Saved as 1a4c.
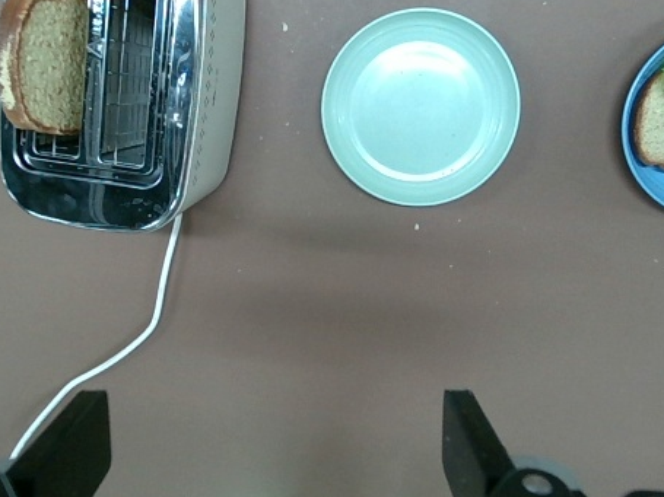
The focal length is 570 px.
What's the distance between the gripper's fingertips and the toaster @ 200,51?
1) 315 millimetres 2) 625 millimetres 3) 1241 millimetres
1
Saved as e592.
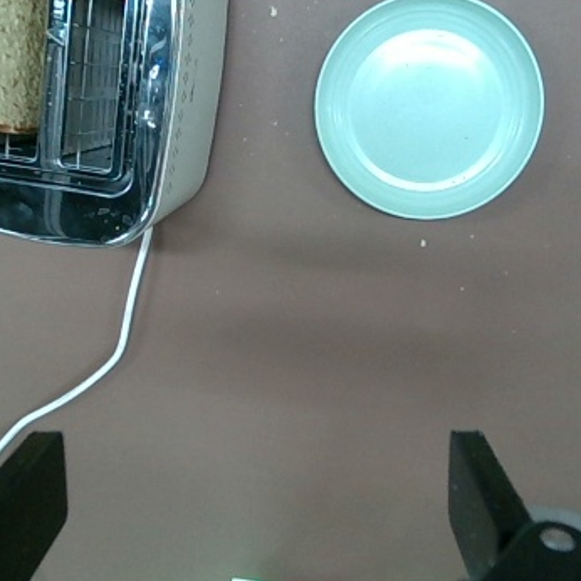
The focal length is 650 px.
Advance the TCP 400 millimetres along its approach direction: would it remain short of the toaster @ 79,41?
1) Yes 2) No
2
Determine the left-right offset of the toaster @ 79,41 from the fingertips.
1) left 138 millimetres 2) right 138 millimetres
1
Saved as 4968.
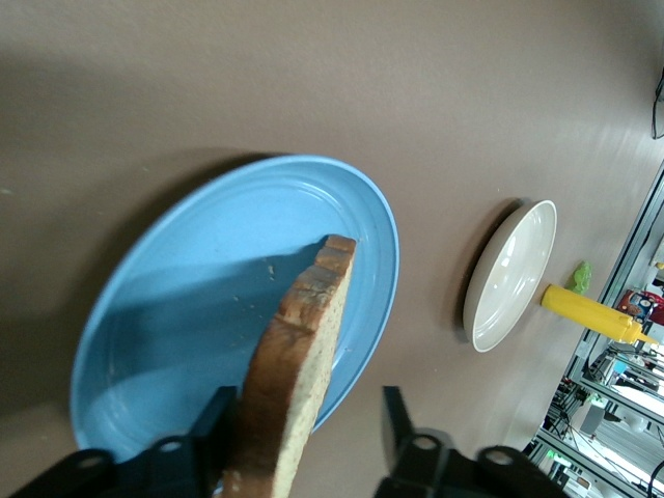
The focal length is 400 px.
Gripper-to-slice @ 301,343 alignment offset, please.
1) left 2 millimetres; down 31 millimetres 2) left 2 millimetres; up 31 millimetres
2
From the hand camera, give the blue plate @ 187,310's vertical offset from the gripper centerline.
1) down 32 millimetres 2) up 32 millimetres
2
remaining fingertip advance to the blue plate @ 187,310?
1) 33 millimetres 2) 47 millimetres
1
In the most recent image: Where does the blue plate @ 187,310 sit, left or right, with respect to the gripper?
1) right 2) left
2
